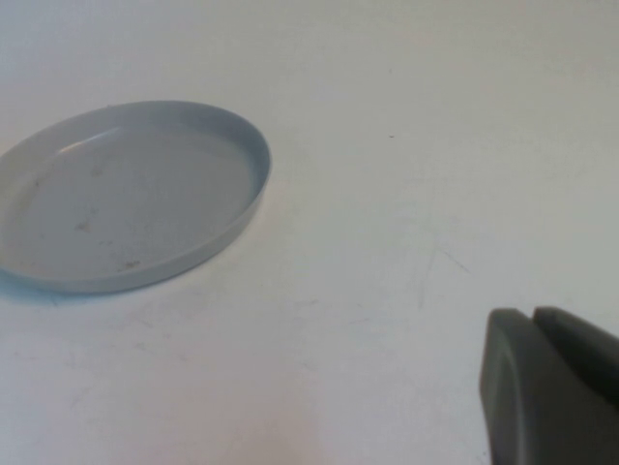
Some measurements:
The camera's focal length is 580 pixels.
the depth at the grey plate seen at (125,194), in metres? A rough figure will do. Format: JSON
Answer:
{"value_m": 0.40}
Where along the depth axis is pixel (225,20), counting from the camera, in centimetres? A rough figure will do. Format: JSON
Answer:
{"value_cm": 62}
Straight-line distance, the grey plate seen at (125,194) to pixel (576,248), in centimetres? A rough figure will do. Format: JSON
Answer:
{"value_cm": 29}
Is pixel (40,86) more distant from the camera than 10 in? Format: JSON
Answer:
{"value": true}
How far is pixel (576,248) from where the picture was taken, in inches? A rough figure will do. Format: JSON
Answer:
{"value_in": 14}
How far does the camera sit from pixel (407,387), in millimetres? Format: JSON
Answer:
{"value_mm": 279}
